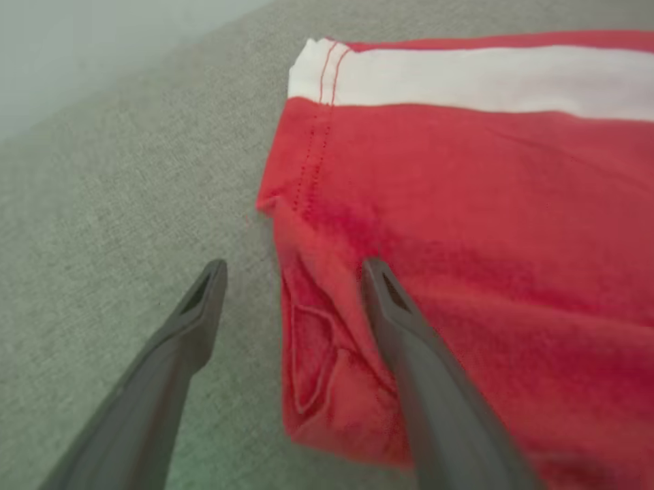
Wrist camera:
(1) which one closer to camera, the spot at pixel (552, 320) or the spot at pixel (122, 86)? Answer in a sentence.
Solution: Of the spot at pixel (552, 320) and the spot at pixel (122, 86), the shallower in depth is the spot at pixel (552, 320).
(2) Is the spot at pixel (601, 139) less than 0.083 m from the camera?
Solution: No.
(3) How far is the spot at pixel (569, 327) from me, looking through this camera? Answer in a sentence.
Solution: The camera sees the spot at pixel (569, 327) at a depth of 0.096 m.
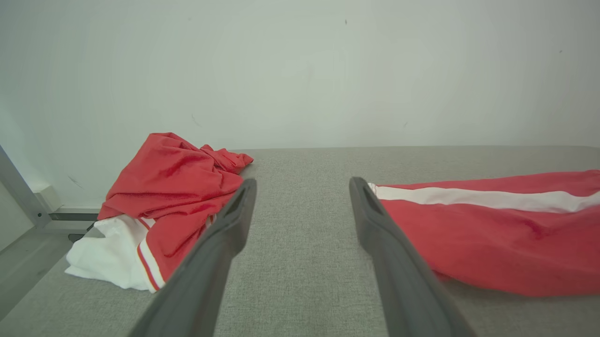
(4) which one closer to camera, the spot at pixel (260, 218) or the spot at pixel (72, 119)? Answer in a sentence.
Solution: Of the spot at pixel (260, 218) and the spot at pixel (72, 119), the shallower in depth is the spot at pixel (260, 218).
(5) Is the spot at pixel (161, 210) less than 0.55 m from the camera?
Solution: Yes.
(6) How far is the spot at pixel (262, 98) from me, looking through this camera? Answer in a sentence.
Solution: The camera sees the spot at pixel (262, 98) at a depth of 0.578 m.
